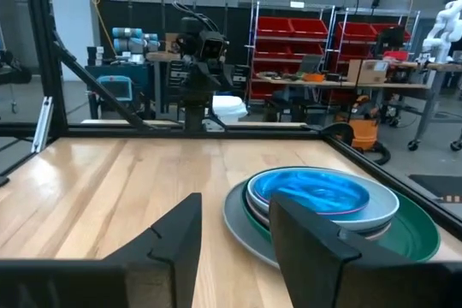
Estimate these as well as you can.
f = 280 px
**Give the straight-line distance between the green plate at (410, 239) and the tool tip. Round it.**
Approx. 36 cm

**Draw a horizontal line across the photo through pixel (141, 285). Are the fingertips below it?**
No

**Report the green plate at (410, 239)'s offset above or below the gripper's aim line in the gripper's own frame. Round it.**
Down by 17 cm

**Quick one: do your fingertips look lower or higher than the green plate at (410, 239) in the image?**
Higher

